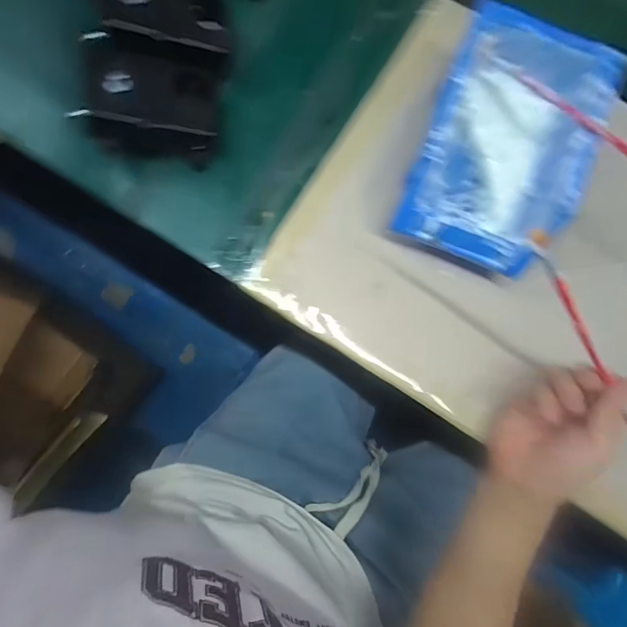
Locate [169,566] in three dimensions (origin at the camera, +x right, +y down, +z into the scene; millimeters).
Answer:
(-91, 160, 227)

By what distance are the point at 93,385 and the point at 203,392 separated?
425mm

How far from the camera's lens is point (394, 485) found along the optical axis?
1.679 ft

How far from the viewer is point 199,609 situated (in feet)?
0.651

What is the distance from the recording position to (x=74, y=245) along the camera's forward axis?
1.055 m

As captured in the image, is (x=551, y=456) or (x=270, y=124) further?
(x=270, y=124)

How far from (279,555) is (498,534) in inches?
7.66

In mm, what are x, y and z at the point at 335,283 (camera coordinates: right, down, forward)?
(20, -28, 358)

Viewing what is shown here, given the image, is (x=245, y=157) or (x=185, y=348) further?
(x=185, y=348)

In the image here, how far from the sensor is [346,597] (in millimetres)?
406

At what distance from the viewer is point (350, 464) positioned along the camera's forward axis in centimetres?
48.4

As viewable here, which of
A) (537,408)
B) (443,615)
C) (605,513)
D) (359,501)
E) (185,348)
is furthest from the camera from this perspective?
(185,348)

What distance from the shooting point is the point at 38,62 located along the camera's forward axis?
377 millimetres

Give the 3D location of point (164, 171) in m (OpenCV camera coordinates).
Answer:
(-0.139, -0.131, 0.351)

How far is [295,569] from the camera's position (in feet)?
1.090

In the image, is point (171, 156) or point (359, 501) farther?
point (359, 501)

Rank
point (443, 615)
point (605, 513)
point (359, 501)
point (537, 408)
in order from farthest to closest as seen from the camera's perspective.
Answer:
1. point (605, 513)
2. point (359, 501)
3. point (443, 615)
4. point (537, 408)

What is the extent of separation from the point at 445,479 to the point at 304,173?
41.2 cm

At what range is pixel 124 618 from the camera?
170 millimetres

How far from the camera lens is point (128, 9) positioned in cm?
31.7

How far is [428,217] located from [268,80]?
0.207 m

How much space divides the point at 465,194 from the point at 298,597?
0.390 metres

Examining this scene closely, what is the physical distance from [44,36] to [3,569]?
45.4cm
